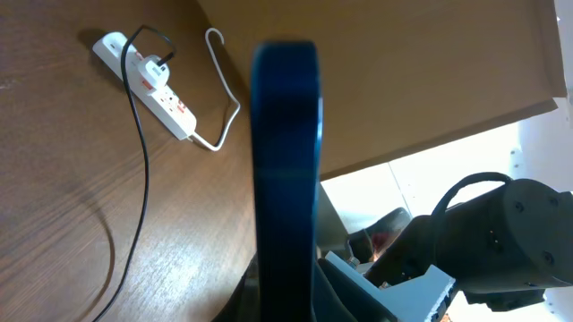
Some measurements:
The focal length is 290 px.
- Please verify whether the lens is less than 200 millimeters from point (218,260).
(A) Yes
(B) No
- (B)
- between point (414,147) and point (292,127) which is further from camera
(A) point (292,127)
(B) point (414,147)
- (B)
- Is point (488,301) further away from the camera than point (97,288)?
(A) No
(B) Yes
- (A)
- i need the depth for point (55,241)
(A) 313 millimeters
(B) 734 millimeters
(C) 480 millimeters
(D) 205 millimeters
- (A)
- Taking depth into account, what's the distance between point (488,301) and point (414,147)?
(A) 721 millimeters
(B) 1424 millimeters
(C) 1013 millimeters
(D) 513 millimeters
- (A)
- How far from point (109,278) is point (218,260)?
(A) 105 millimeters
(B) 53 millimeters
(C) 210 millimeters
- (C)
